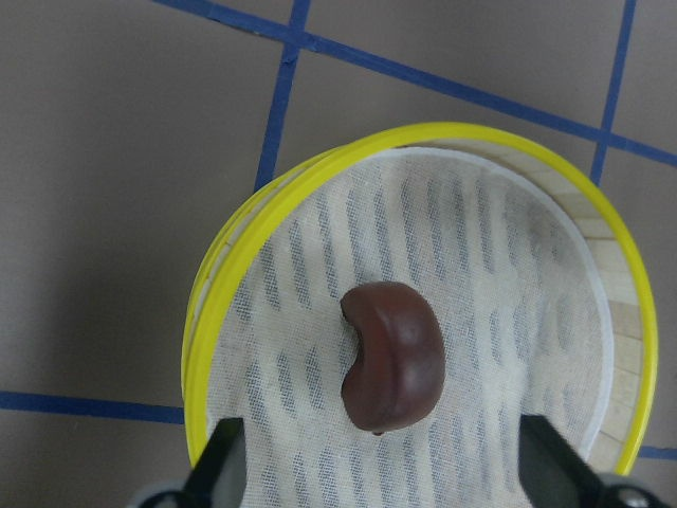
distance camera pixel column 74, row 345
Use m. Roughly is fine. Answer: around 0.28 m
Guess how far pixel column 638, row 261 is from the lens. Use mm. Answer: around 230 mm
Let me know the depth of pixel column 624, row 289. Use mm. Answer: around 239 mm
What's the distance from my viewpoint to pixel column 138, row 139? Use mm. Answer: around 277 mm
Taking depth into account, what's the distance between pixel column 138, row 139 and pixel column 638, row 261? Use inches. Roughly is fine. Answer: around 11 in
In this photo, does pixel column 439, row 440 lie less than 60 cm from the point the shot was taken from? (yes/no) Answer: yes
